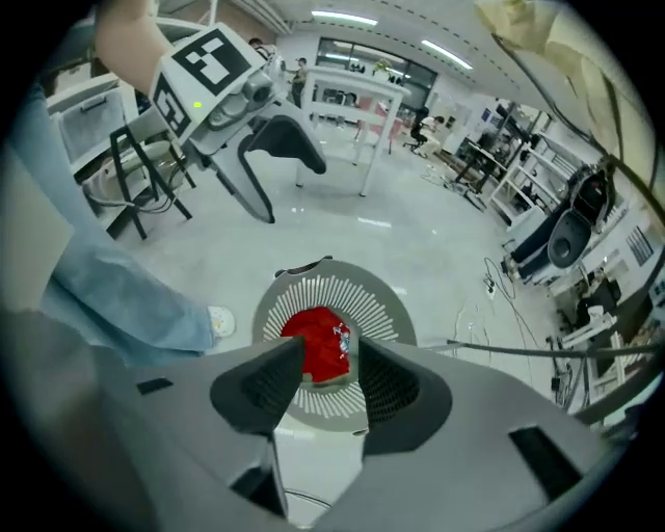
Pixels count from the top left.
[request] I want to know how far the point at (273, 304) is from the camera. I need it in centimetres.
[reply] 35.5 centimetres
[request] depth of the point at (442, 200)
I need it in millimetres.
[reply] 1553 millimetres
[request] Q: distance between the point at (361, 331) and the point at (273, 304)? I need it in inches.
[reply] 12.8 inches
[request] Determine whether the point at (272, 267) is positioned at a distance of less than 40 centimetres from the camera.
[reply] Nope
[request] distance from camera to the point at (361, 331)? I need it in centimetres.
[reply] 51.9 centimetres
